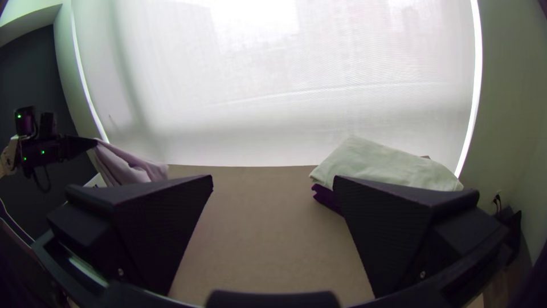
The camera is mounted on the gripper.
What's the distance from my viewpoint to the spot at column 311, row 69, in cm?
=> I'd estimate 52.3 cm.
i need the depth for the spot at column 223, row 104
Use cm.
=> Close to 63.0 cm.
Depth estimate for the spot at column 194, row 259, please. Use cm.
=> Approximately 33.9 cm.
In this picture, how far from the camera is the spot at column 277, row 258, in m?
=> It's roughly 0.327 m from the lens.
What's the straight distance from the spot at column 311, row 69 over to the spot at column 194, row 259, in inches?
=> About 22.3 in, straight-line.
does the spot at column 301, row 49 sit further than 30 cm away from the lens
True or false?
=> True.
